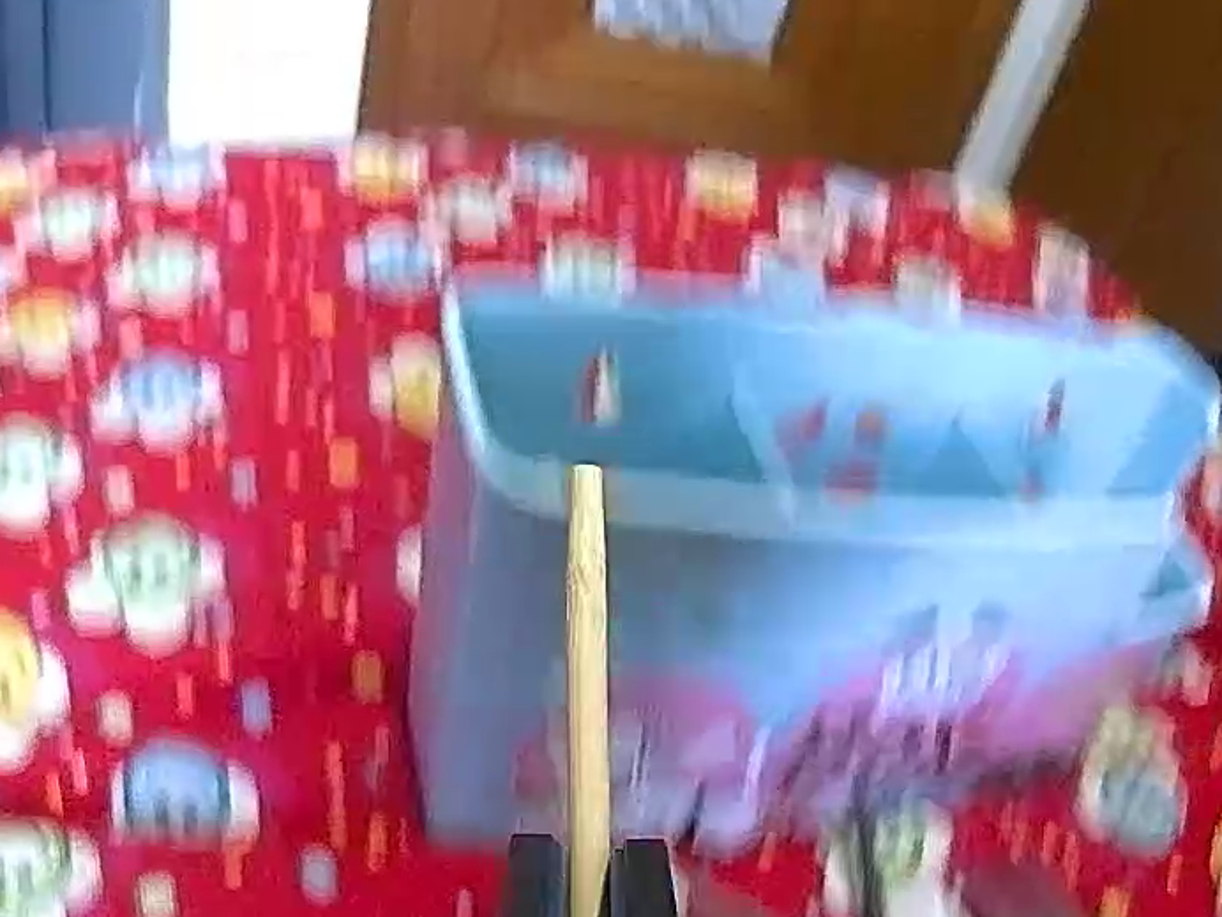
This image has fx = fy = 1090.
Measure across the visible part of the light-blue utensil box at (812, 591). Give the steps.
True size ≈ 12.3 cm
Opposite edges: (808, 827), (818, 302)
Apparent size = √((818 − 808)² + (827 − 302)²) = 525 px
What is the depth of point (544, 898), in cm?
11.1
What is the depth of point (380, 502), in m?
0.307
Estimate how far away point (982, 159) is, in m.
1.452
